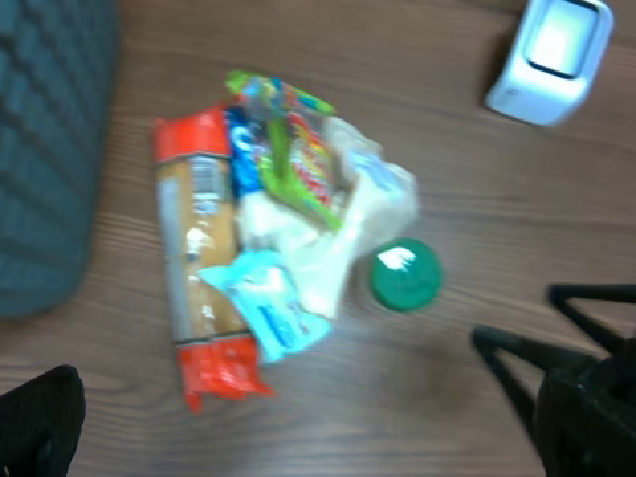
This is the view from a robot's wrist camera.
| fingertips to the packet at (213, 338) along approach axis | 24 centimetres |
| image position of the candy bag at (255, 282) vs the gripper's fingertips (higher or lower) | Higher |
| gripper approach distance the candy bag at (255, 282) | 26 centimetres |
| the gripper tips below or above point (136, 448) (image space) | Above |
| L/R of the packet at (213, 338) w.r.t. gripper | Left |
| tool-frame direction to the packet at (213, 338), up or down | Down |
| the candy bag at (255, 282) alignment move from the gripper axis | Left by 4 centimetres, down by 13 centimetres |
